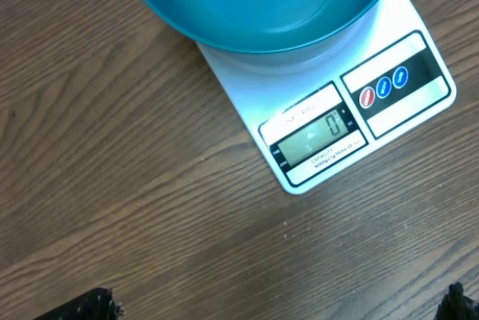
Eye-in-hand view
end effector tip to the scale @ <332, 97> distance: 0.194 m.
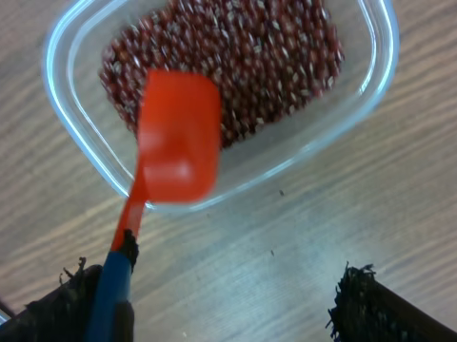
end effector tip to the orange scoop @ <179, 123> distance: 0.077 m.
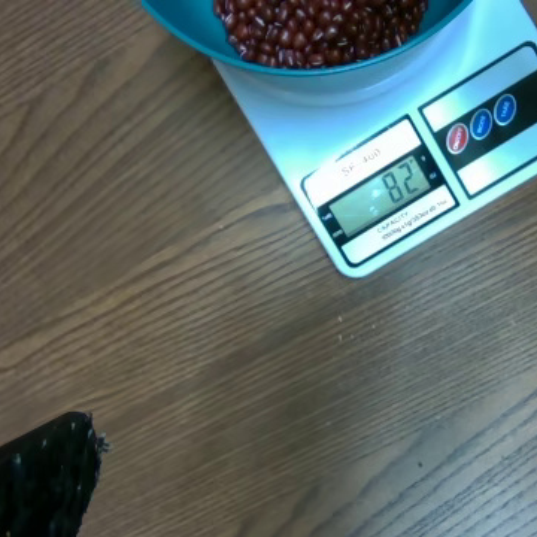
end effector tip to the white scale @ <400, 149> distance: 0.190 m.
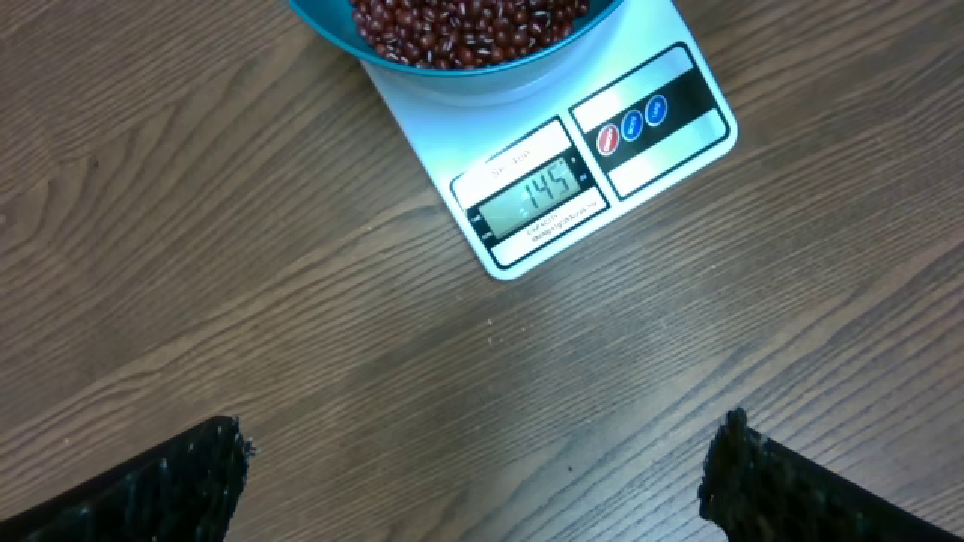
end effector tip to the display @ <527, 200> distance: 0.181 m.
